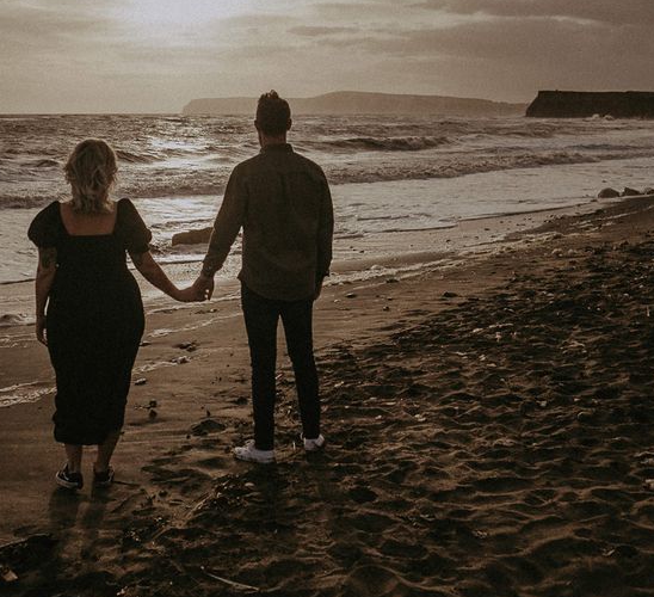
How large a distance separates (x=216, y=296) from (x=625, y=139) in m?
40.4

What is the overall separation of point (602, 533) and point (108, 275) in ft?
9.34

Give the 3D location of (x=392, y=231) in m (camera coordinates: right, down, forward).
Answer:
(1.17, -1.21, 13.96)

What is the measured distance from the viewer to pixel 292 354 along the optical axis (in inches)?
185

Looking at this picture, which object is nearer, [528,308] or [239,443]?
[239,443]

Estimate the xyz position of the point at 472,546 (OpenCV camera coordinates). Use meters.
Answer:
(0.68, 1.15, 3.60)

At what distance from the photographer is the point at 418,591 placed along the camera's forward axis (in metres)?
3.28

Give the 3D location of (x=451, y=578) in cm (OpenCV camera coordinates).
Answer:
(54, 122, 337)

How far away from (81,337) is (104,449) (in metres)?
0.67

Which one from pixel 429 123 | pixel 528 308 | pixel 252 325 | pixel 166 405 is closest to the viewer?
pixel 252 325

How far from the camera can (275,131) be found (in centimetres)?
438

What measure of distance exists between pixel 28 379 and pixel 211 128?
1919 inches

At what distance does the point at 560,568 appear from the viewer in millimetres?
3391

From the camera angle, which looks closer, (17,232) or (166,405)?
(166,405)

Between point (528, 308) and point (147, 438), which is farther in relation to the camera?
point (528, 308)

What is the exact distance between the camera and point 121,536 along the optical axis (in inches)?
150

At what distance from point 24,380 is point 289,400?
88.3 inches

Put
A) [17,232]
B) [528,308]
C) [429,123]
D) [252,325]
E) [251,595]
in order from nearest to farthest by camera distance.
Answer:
[251,595] → [252,325] → [528,308] → [17,232] → [429,123]

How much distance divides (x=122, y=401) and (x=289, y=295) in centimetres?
114

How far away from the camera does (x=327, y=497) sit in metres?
4.13

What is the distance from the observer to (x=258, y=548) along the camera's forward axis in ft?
12.0

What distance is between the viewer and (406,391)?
5596 millimetres

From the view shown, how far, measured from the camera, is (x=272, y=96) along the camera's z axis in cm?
436
